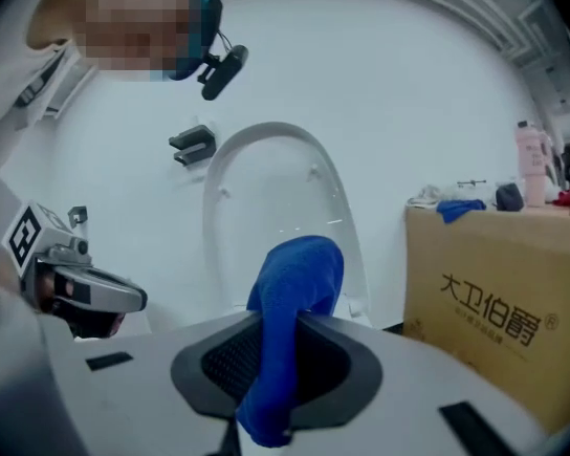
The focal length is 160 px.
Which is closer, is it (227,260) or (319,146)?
(319,146)

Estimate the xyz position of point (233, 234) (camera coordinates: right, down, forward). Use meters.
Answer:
(-0.142, 0.017, 0.419)

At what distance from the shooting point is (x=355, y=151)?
21.99 inches

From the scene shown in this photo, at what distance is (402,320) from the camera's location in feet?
2.02

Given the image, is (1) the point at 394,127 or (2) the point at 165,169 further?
(2) the point at 165,169

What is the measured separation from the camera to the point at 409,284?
57.8 centimetres

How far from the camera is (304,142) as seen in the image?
1.323 ft

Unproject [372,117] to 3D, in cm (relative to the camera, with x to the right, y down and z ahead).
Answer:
(36.4, -45.7, 54.0)

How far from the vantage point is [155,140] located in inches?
22.98

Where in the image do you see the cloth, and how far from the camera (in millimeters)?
(291, 301), 97 millimeters

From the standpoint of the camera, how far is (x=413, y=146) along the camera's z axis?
0.54 metres

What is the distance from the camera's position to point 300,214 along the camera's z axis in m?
0.40

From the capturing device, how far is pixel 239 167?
1.391 feet

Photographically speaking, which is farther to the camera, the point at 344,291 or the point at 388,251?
the point at 388,251

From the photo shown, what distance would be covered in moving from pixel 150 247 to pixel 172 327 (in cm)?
47.0

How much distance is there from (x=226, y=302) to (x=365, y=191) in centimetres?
61.4

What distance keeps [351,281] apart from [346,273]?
24 millimetres

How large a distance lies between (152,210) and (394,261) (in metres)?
1.13
